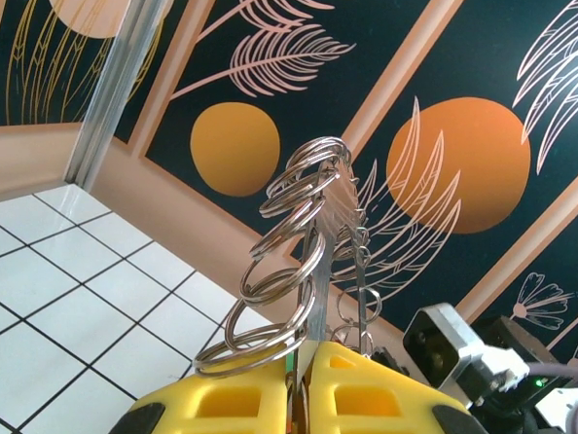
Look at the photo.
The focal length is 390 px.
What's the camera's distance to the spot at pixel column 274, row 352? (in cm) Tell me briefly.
It's about 8 centimeters away.
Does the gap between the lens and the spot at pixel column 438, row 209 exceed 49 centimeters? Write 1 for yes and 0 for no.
1
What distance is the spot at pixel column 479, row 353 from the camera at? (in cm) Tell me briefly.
23 centimeters, roughly.
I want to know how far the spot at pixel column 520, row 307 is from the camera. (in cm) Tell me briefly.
Roughly 68 centimeters.
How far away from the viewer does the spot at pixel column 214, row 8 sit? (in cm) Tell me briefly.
About 66 centimeters from the camera.
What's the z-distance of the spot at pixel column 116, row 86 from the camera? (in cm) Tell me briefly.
Close to 72 centimeters.
